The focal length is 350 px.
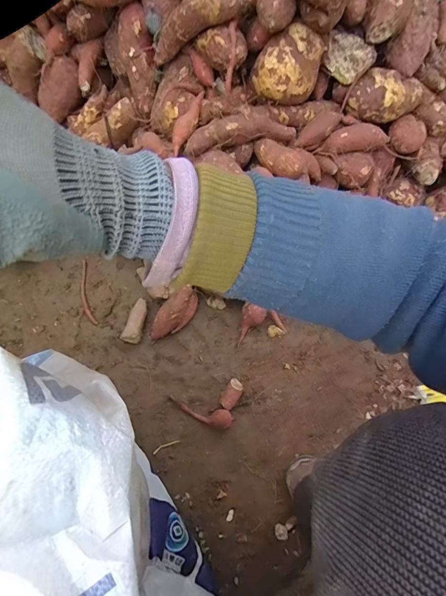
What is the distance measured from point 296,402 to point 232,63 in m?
0.516

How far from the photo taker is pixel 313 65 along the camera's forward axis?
0.483 meters

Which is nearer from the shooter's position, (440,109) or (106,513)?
(106,513)

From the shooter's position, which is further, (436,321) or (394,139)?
(394,139)

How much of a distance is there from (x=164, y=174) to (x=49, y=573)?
173mm

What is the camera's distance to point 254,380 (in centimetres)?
58.8

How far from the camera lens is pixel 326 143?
0.552m

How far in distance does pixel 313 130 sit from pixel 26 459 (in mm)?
560

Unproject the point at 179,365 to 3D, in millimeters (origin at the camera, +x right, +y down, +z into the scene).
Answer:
(-74, 115, 590)

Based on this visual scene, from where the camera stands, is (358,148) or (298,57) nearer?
(298,57)

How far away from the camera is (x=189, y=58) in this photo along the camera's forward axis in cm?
53.9

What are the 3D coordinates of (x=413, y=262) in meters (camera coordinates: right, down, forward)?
(0.107, -0.020, 0.195)

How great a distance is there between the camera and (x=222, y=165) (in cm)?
48.1

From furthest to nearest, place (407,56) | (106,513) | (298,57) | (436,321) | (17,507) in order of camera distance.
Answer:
(407,56) > (298,57) > (436,321) > (106,513) > (17,507)

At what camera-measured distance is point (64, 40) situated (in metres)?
0.585

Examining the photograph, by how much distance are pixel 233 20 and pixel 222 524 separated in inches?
27.43

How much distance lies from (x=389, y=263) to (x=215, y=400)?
0.437 meters

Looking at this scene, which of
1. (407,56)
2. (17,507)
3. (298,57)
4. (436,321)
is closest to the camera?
(17,507)

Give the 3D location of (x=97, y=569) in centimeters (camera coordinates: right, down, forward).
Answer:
(-5.4, 11.7, 15.0)

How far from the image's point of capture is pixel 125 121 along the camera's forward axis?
54.2 centimetres

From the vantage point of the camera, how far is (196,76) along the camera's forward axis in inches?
21.72

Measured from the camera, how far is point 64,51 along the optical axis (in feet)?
1.948

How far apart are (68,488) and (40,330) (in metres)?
0.504
